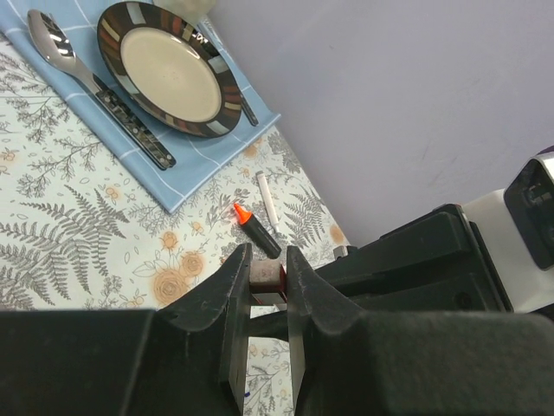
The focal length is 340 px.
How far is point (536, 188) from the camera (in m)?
0.13
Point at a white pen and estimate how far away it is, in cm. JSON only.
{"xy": [266, 195], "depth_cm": 53.0}
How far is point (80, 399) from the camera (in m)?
0.03
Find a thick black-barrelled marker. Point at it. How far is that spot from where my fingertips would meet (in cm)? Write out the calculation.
Where the fingertips would meet: pixel (267, 252), depth ≈ 14.9 cm
Thick black-barrelled marker: pixel (248, 223), depth ≈ 47.2 cm
Ahead = object depth - fingertip depth = 47.2 - 14.9 = 32.3 cm
Right of the fingertips ≈ -2.8 cm
Down from the fingertips ≈ -0.1 cm
Straight-line distance = √(ahead² + right² + down²) = √(32.3² + (-2.8)² + (-0.1)²) = 32.4 cm
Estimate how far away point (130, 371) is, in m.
0.03
